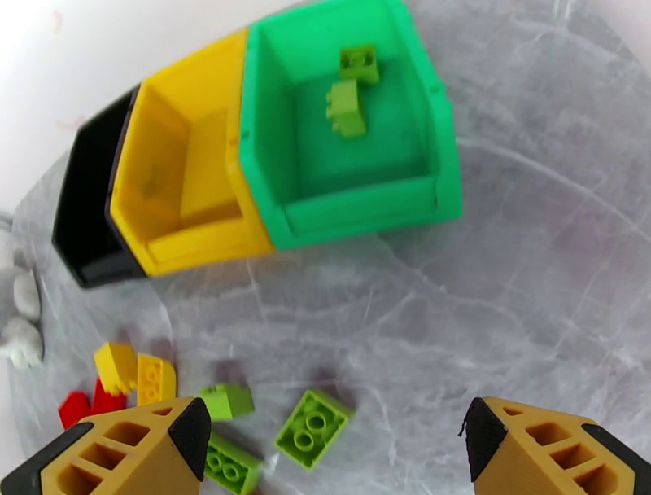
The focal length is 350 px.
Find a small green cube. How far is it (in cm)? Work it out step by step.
Position in the image: (344, 111)
Endpoints: (326, 113), (361, 106)
Size in the image = sqrt((361 - 326)^2 + (113 - 106)^2) = 36 px
True size: about 2.5 cm
Depth = focal length * true size / size in the image = 350 * 2.5 / 36 = 24.3 cm
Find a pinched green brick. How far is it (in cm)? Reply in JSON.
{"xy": [229, 400], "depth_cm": 20.6}
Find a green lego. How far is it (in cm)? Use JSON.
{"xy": [320, 416], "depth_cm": 20.0}
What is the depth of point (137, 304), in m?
0.290
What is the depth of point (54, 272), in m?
0.363
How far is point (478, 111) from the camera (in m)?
0.236
